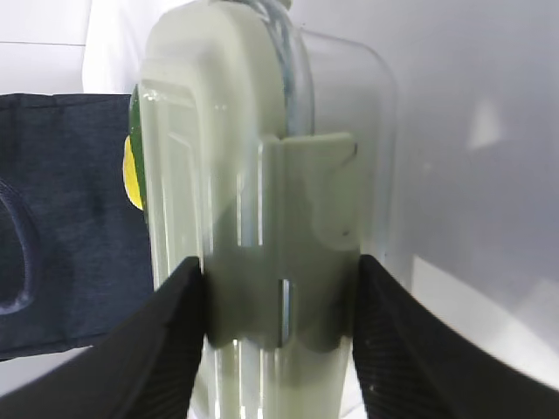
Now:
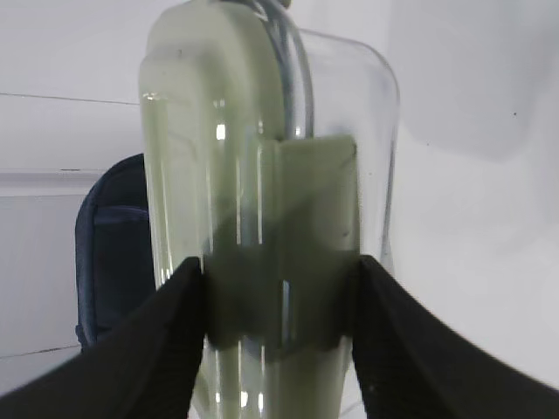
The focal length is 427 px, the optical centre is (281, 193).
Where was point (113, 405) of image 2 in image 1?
on the gripper
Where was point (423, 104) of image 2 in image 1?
hidden
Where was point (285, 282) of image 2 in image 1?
moved
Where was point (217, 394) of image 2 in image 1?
moved
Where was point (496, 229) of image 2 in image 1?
hidden
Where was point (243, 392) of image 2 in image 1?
moved
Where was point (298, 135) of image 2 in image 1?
moved
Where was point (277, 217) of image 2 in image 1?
moved
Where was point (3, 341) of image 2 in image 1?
out of view
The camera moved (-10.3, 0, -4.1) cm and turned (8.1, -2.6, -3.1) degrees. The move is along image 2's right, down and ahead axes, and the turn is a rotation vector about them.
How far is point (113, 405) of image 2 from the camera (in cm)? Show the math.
In image 1: it moves with the camera, so can't triangulate
Estimated depth: about 5.7 cm
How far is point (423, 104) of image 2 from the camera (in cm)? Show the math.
In image 1: hidden, so can't triangulate
Estimated depth: about 27.6 cm
